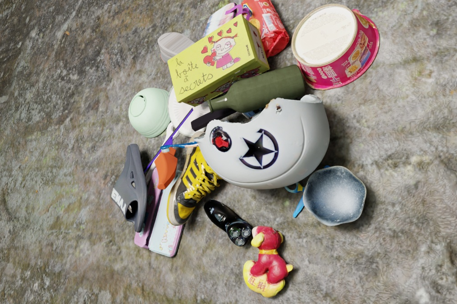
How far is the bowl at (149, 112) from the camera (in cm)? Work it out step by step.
Edges: (149, 87), (149, 138)
Real size parallel to the image plane ≈ 14.5 cm
Size in pixels = 138 - 87 = 51 px
Focal length ≈ 410 px
Depth = focal length × real size / size in pixels = 410 × 14.5 / 51 = 116.6 cm
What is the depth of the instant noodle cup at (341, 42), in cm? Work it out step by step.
Edges: (291, 47), (379, 47)
Real size parallel to the image plane ≈ 18.3 cm
Size in pixels = 379 - 291 = 88 px
Depth = focal length × real size / size in pixels = 410 × 18.3 / 88 = 85.3 cm
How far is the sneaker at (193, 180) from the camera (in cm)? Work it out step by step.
Edges: (199, 146), (169, 222)
Real size parallel to the image plane ≈ 18.9 cm
Size in pixels = √((199 - 169)² + (222 - 146)²) = 82 px
Depth = focal length × real size / size in pixels = 410 × 18.9 / 82 = 94.5 cm
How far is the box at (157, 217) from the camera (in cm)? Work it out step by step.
Edges: (179, 171), (158, 253)
Real size parallel to the image plane ≈ 21.8 cm
Size in pixels = √((179 - 158)² + (253 - 171)²) = 85 px
Depth = focal length × real size / size in pixels = 410 × 21.8 / 85 = 105.2 cm
